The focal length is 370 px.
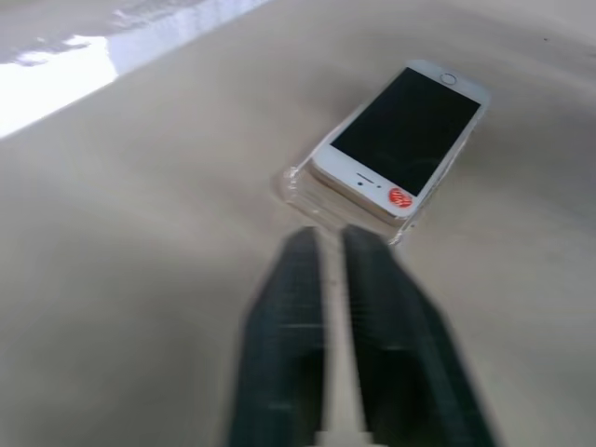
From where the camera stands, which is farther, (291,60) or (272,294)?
(291,60)

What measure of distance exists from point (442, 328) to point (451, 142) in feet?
0.47

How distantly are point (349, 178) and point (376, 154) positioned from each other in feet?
0.07

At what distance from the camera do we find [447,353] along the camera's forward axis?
2.37 inches

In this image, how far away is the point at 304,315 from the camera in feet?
0.21

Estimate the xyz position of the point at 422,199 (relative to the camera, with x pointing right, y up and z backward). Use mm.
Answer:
(54, 11, -159)

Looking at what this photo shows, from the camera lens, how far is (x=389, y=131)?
0.18 metres

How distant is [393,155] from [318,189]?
40 millimetres

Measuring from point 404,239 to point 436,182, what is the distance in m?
0.03

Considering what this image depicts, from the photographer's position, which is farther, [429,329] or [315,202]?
[315,202]

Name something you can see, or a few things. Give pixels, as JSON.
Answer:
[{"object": "clear plastic phone case", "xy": [296, 188]}]

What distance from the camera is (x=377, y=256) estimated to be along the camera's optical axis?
0.256ft

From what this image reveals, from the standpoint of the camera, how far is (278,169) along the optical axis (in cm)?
16.8

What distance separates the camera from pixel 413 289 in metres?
0.07

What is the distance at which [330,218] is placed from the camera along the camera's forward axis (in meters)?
0.16

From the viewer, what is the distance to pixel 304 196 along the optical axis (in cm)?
16.3

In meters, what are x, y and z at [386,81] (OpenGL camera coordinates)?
(0.053, 0.086, -0.220)
